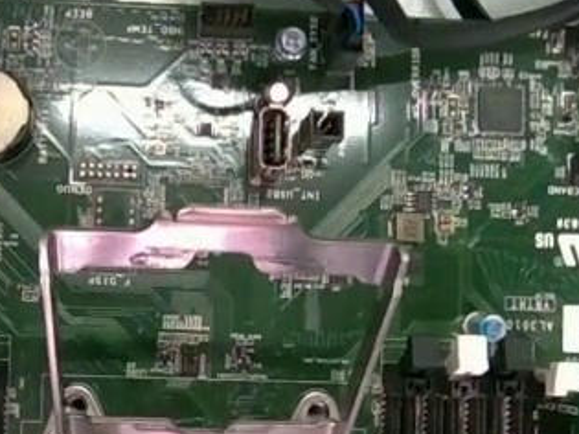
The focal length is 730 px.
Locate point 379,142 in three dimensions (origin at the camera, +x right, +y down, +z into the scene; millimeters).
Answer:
(21, -17, 184)

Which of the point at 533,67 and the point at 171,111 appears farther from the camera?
the point at 533,67

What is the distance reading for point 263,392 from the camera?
6.61 inches

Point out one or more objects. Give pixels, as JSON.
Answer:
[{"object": "load plate", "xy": [217, 254]}]

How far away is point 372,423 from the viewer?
17.0 centimetres

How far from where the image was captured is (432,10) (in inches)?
8.14

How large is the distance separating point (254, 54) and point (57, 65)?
0.154 feet

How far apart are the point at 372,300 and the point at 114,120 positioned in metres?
0.074

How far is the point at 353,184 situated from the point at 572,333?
0.064m

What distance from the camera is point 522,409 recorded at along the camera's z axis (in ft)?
0.567

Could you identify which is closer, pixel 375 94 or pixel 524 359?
pixel 524 359

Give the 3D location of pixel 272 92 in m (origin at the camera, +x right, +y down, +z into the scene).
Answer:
(-0.004, -0.027, 0.169)

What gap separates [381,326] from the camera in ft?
0.568

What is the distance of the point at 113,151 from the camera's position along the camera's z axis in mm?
170

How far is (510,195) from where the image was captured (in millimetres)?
188

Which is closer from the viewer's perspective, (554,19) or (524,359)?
(524,359)

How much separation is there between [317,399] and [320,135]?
2.40 inches

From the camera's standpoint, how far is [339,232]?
0.180 metres
